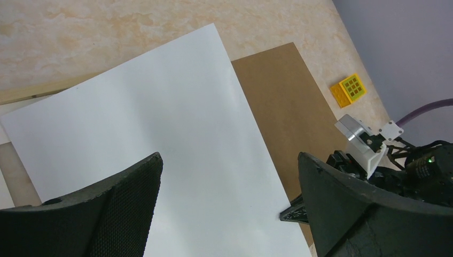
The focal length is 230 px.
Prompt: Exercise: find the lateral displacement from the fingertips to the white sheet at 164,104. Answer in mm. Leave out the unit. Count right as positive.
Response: -96

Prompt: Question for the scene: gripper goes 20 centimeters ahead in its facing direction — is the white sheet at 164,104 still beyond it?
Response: no

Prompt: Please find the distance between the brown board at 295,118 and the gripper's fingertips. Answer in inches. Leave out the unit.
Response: 16.2

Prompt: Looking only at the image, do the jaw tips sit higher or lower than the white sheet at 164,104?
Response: lower

